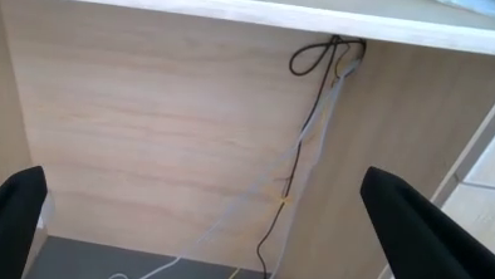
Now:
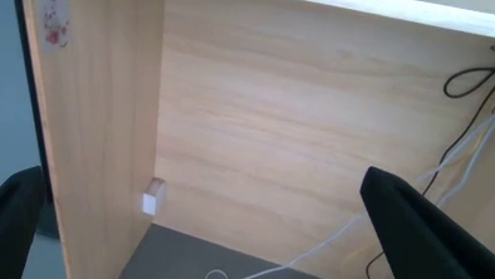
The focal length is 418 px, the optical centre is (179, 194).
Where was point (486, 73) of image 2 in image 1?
[322, 49]
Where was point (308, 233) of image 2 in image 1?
[200, 223]
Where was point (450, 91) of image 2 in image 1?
[295, 69]
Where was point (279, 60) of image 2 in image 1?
[129, 55]
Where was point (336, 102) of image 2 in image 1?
[193, 91]
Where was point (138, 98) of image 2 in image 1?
out of view
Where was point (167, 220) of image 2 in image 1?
[62, 230]
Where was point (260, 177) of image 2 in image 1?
[141, 175]
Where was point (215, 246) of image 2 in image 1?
[115, 250]
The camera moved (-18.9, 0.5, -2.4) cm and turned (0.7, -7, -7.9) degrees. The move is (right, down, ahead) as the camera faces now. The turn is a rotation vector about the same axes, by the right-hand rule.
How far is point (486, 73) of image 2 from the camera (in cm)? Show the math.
Same point in image 1: (322, 49)
Lens distortion: small
Without the rotation = (322, 49) rotated by (-0.7, 7, 7.9) degrees = (401, 73)
Disparity in x = 401 - 486 = -85 px
Pixels from centre = 401 - 179 = 222 px
Depth = (focal length × move right - pixels from centre × move ahead) / disparity = (418 × (-18.9) - 222 × (-2.4)) / (-85) = (-7900.2 - (-532.8)) / (-85) = -7367.4 / (-85) = 86.7 cm
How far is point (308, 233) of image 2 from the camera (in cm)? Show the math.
Same point in image 1: (200, 223)
Lens distortion: small
Without the rotation = (200, 223) rotated by (-0.7, 7, 7.9) degrees = (247, 235)
Disparity in x = 247 - 308 = -61 px
Pixels from centre = 247 - 179 = 68 px
Depth = (focal length × move right - pixels from centre × move ahead) / disparity = (418 × (-18.9) - 68 × (-2.4)) / (-61) = (-7900.2 - (-163.2)) / (-61) = -7737 / (-61) = 126.8 cm
